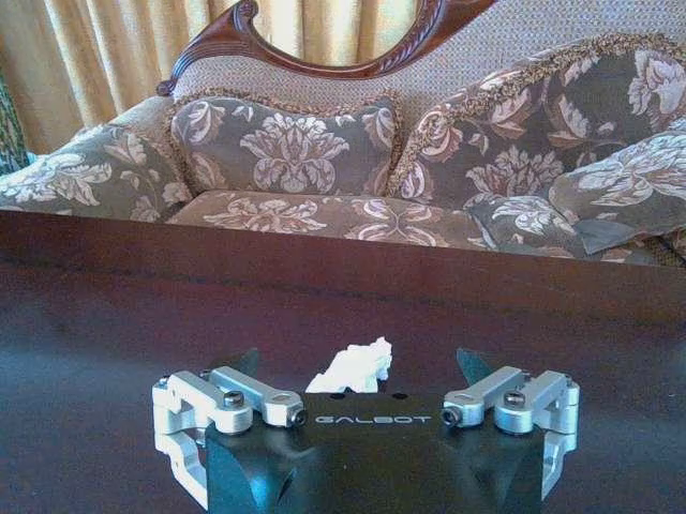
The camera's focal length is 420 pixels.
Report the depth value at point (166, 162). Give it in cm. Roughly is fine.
122 cm
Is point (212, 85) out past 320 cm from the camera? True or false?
False
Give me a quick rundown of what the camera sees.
A gripper with silver linkages is over a dark reddish-brown wooden surface, with a crumpled white item just beyond it. Behind that is an ornate sofa with floral upholstery, cushions and a carved wood trim. Yellowish curtains hang in the background.
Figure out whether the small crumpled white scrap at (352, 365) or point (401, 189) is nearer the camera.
The small crumpled white scrap at (352, 365)
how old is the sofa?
Can't tell from the photo.
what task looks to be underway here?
Probably picking up the crumpled white item.
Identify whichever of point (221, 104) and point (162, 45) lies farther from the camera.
Point (162, 45)
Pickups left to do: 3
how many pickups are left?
3 pickups
